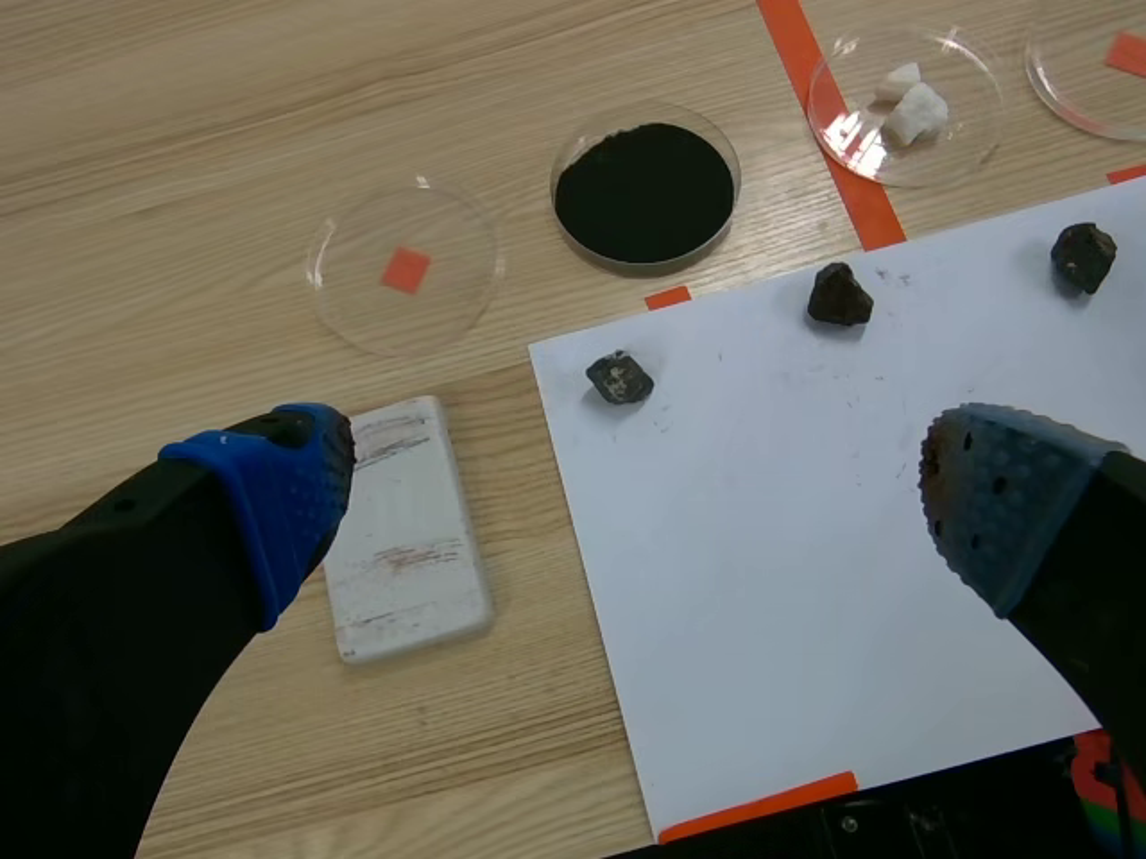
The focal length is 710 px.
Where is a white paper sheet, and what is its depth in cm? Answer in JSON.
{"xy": [794, 636], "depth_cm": 27.2}
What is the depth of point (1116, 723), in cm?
7.6
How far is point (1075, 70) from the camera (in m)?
0.331
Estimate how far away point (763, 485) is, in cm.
29.0
